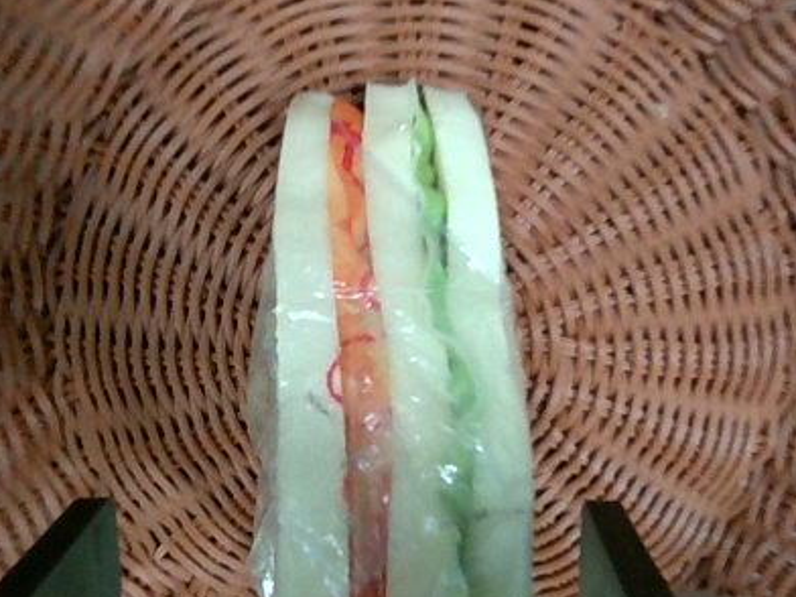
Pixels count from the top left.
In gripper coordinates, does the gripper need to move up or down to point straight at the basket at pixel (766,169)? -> It's up in the gripper's frame.
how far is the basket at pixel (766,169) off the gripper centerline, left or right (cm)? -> Just about 11.1 cm to the right.
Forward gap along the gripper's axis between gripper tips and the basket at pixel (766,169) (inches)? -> Roughly 2.6 in ahead of the tips.
